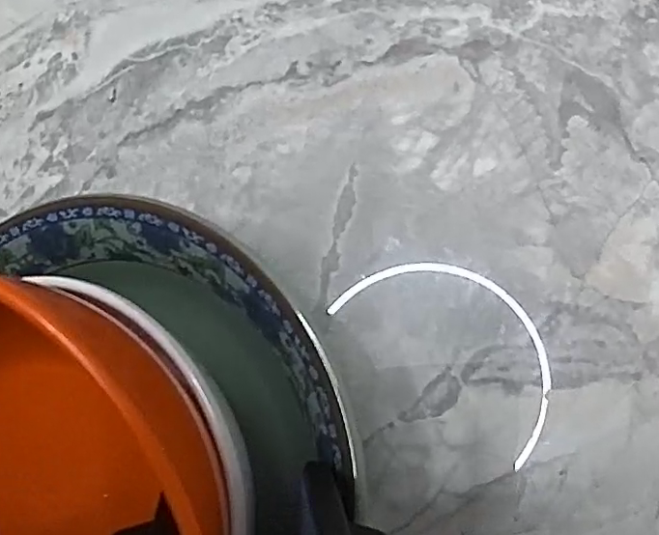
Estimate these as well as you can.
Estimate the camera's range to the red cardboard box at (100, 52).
I'd need a view that shows the red cardboard box, and this one doesn't.

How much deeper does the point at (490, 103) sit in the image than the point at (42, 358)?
5.8 centimetres.

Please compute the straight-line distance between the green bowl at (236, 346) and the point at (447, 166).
8.9 centimetres.

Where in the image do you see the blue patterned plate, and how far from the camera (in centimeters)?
(149, 231), 14.1 centimetres

